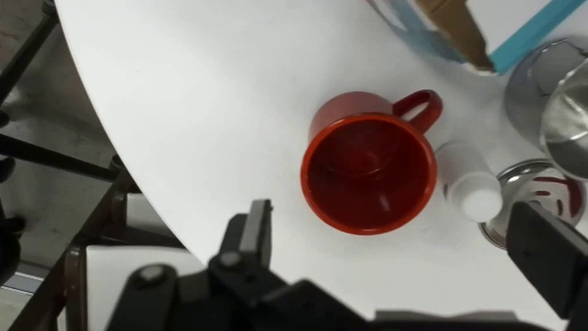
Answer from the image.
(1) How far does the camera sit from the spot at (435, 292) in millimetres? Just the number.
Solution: 429
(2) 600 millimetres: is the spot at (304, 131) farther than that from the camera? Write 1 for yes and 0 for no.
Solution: 0
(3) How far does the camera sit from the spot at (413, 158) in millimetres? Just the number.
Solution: 309
